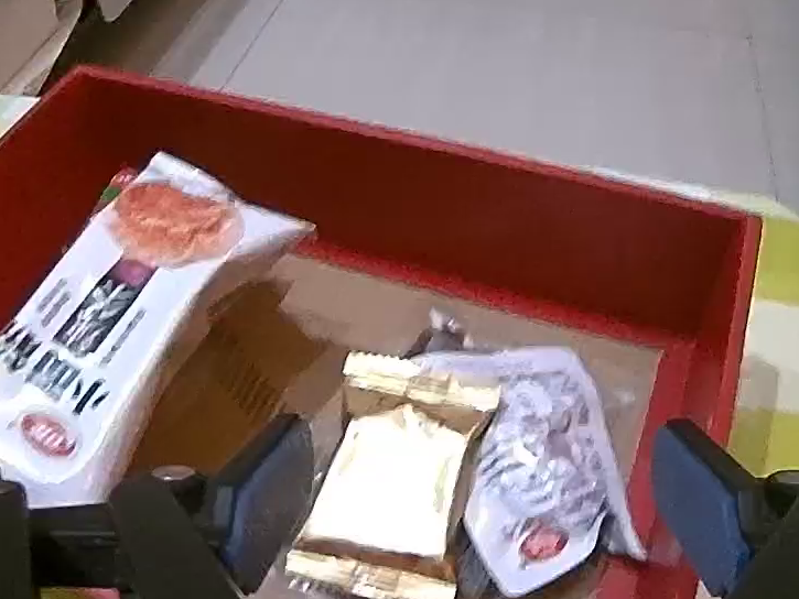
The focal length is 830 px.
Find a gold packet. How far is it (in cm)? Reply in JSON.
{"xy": [377, 534], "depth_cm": 22.7}
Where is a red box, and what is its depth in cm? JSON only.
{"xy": [537, 240], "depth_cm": 29.4}
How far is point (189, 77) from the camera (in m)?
0.863
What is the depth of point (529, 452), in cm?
24.2
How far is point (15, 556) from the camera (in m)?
0.066
